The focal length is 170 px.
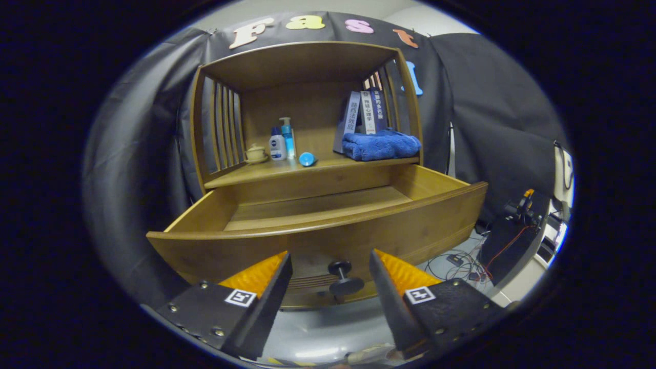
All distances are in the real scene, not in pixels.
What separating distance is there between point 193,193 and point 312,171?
0.683 m

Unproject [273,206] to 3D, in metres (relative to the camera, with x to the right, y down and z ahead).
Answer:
(-0.163, 0.048, 0.447)

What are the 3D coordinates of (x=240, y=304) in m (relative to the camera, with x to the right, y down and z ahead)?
(-0.044, 0.062, 0.053)

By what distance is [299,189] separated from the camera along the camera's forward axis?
0.478 metres

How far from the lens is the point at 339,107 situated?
618mm

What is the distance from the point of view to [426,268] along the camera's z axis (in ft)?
2.386

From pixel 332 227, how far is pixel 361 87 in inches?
28.60

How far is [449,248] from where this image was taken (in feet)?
0.731

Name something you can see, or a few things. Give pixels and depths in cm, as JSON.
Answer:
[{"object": "blue pump bottle", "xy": [288, 136], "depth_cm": 56.9}, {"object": "small lidded pot", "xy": [255, 154], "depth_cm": 54.3}, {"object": "folded blue towel", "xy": [380, 144], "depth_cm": 33.5}]

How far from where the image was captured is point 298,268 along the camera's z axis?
0.160 meters

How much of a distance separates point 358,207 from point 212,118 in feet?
1.671

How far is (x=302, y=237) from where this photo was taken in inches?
5.74

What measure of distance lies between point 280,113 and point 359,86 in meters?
0.366

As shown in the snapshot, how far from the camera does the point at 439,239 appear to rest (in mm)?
199

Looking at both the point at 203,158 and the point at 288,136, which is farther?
the point at 288,136

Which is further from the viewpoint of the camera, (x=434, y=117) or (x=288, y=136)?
(x=434, y=117)

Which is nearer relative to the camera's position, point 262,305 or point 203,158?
point 262,305

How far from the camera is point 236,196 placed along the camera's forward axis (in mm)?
444
